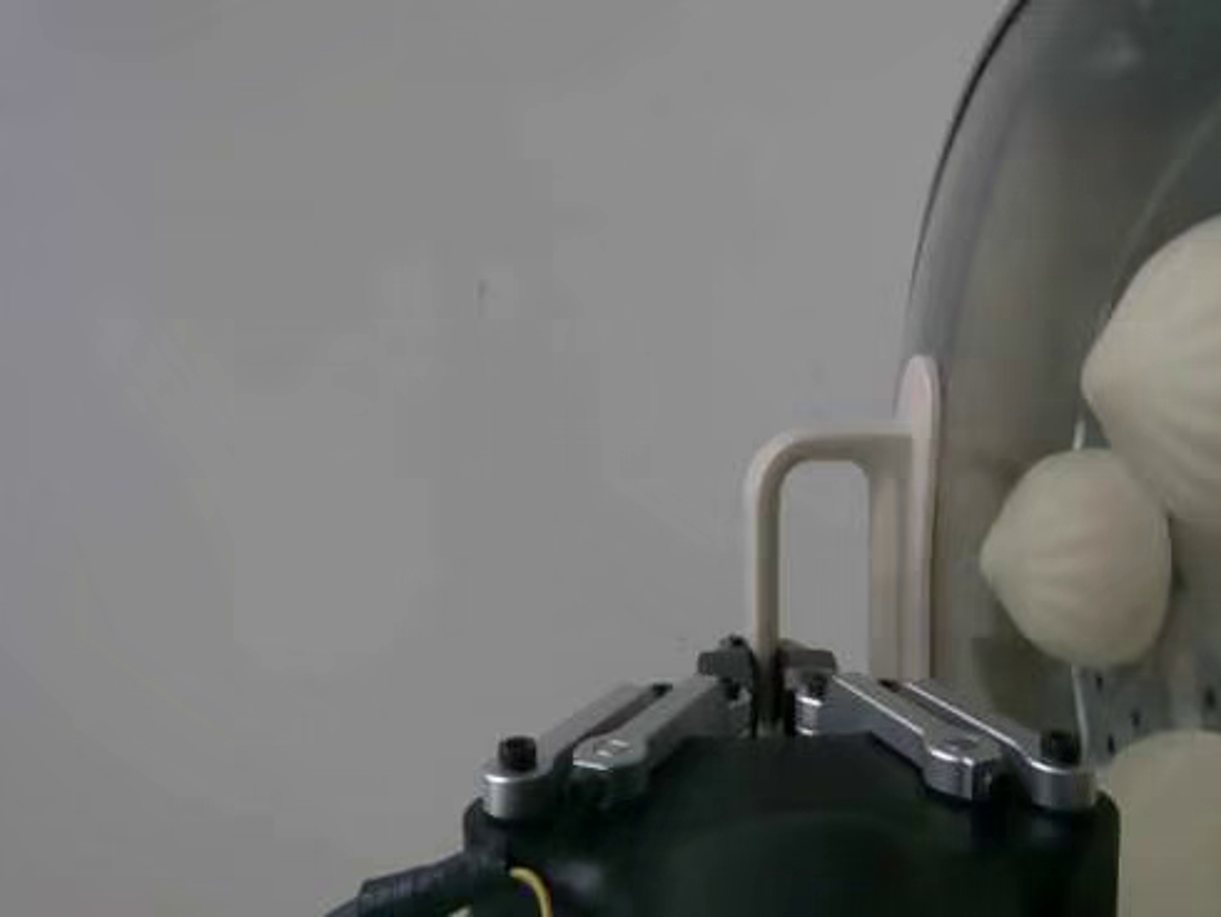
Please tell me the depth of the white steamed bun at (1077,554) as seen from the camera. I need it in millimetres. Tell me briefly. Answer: The white steamed bun at (1077,554) sits about 265 millimeters away.
